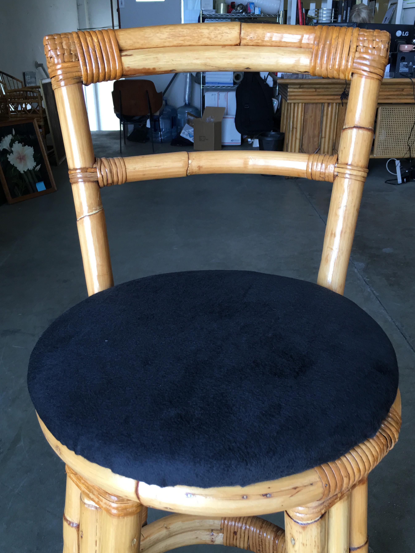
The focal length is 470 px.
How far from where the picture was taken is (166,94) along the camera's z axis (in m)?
6.44

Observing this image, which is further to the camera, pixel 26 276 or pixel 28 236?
pixel 28 236

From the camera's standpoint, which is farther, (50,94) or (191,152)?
(50,94)

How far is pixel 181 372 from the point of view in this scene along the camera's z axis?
20.0 inches

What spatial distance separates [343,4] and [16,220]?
4512mm

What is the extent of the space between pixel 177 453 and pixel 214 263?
6.66 ft

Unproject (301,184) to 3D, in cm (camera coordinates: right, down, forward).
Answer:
(77, -75, 388)

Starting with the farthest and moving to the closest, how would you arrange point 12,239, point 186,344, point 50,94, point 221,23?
point 50,94, point 12,239, point 221,23, point 186,344

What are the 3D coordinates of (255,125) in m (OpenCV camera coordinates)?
(0.44, -1.37, 4.30)

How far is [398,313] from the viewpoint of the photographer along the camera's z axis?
76.6 inches

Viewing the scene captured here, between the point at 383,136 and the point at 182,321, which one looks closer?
the point at 182,321

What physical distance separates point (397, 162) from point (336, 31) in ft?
11.1

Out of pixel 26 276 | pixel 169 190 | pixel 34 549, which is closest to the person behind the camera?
pixel 34 549

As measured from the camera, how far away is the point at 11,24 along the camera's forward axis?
484 cm

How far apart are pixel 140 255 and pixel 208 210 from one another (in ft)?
2.81

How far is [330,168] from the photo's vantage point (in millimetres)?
741

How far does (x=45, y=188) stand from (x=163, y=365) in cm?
356

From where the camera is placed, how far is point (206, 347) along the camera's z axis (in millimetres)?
555

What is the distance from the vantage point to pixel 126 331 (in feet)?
1.94

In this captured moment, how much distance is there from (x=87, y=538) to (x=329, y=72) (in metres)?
0.70

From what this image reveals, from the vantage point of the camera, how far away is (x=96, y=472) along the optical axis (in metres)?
0.44

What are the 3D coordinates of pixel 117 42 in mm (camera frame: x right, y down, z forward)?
(-132, -342, 694)

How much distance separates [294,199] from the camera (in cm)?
349
